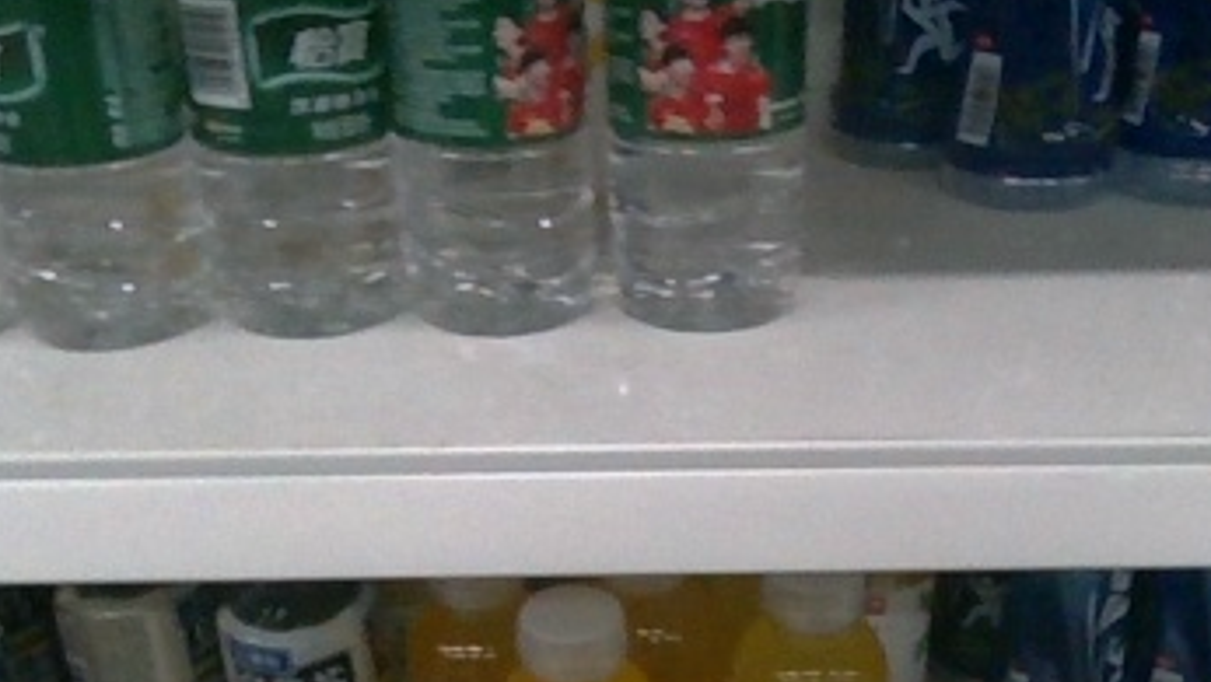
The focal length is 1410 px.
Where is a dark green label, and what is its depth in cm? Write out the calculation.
Location: (705, 19)
Opposite edges: (610, 40), (806, 40)
Size in pixels = 806 - 610 = 196 px
True size ≈ 5.9 cm
Distance = focal length × true size / size in pixels = 1410 × 5.9 / 196 = 42.4 cm
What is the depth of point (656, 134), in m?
0.427
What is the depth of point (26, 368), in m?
0.446
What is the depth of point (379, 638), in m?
0.568
